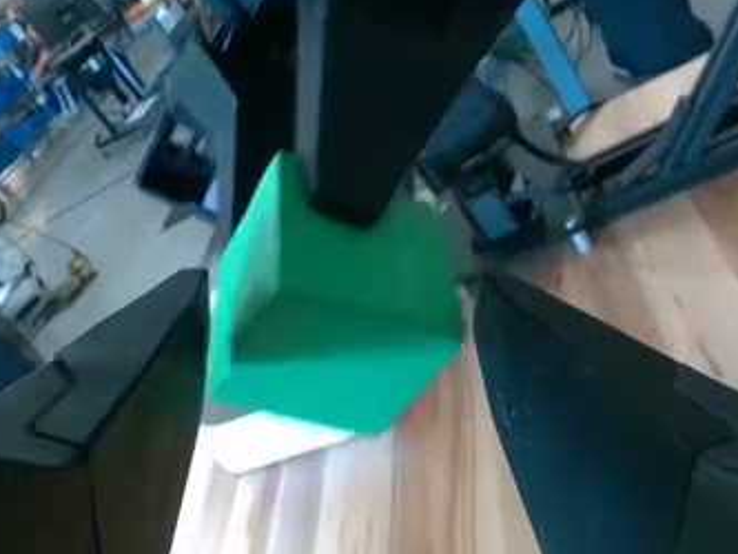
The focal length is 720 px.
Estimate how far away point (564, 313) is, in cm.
9.0
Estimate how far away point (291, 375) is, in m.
0.105
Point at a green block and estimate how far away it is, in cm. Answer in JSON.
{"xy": [335, 326], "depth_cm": 9.8}
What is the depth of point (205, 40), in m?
0.179
